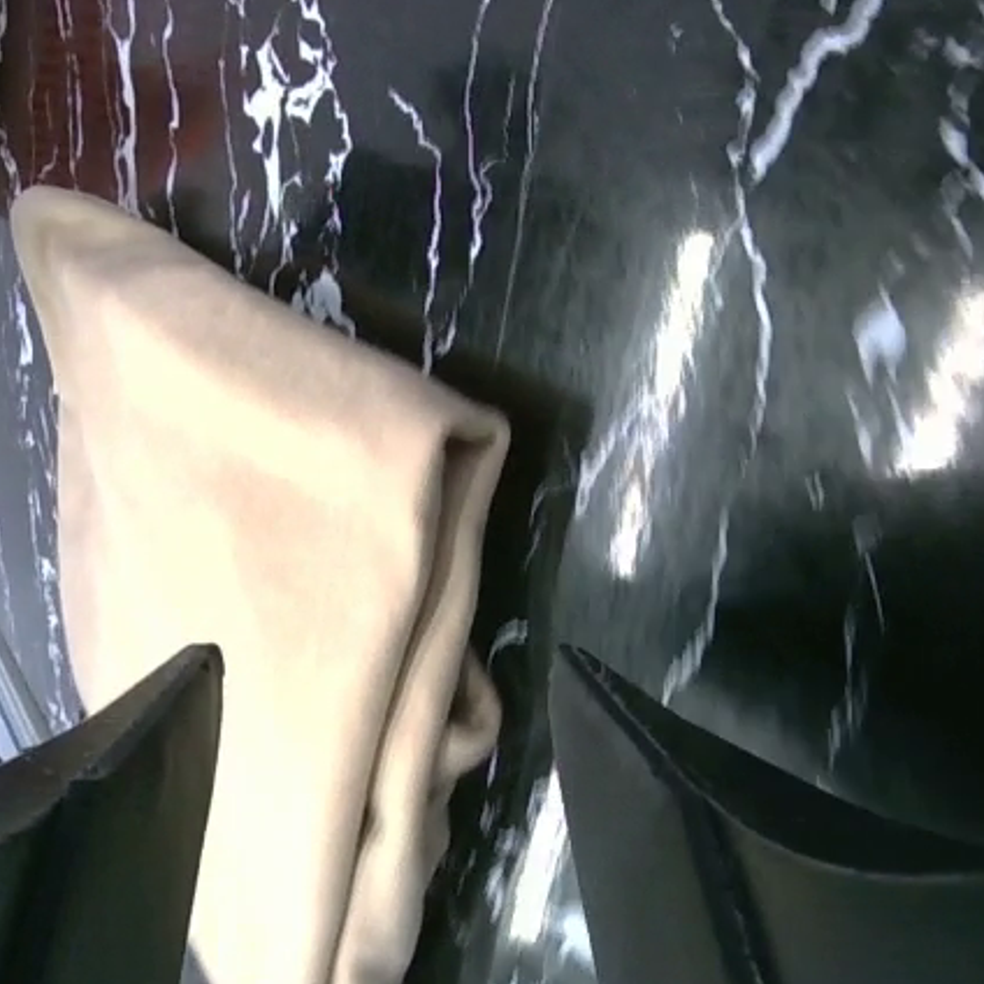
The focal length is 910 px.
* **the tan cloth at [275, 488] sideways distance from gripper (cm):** left by 2.4
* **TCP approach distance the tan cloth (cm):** 5.8
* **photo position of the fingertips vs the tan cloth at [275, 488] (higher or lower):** lower
